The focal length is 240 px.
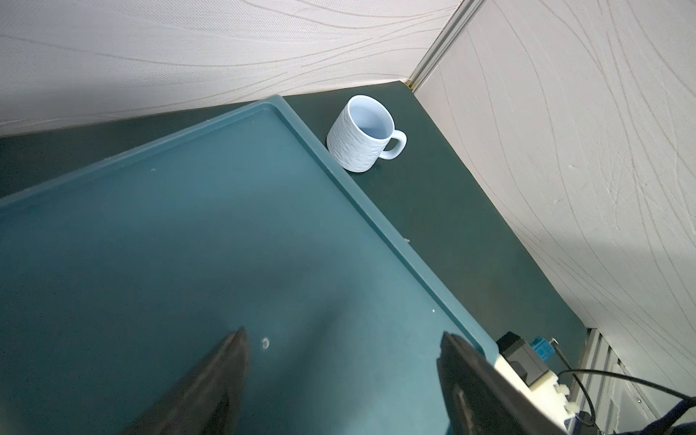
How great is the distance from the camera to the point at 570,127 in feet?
1.583

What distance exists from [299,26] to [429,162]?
0.361 metres

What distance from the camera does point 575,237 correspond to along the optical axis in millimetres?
543

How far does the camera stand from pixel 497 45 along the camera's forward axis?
0.517 m

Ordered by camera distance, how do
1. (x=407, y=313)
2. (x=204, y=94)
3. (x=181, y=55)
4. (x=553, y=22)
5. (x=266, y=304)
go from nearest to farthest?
(x=266, y=304)
(x=407, y=313)
(x=181, y=55)
(x=204, y=94)
(x=553, y=22)

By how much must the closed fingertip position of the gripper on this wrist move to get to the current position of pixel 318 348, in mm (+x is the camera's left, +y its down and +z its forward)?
(12, 8, 15)

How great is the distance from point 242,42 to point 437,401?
425mm

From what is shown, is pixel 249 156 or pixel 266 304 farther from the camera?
pixel 249 156

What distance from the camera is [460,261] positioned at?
0.477 meters

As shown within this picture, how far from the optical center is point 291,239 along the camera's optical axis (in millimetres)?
126

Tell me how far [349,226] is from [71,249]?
0.118m

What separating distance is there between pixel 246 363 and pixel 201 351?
0.68 inches

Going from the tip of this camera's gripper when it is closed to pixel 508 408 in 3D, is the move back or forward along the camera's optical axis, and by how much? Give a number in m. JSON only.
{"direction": "back", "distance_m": 0.036}

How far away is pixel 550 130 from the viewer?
0.507 meters

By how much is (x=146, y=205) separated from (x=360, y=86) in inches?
21.27

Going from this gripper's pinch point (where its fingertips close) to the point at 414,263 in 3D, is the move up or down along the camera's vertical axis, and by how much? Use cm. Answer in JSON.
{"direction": "up", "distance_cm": 2.1}

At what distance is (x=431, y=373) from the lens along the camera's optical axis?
127 millimetres

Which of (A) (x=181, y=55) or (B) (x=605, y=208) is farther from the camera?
(B) (x=605, y=208)

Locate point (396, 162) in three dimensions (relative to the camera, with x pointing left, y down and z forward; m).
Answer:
(-0.108, -0.095, 0.509)

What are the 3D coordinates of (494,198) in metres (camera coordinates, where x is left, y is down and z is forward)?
(-0.393, -0.029, 0.638)

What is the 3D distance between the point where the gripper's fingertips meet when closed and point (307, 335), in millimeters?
23

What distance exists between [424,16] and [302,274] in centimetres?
57.9

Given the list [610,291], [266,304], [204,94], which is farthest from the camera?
[610,291]

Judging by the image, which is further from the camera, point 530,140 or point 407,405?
point 530,140

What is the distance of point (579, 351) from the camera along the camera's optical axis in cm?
52.5

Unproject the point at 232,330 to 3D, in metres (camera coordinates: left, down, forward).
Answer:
(0.046, 0.046, 0.100)

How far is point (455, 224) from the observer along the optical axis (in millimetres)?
515
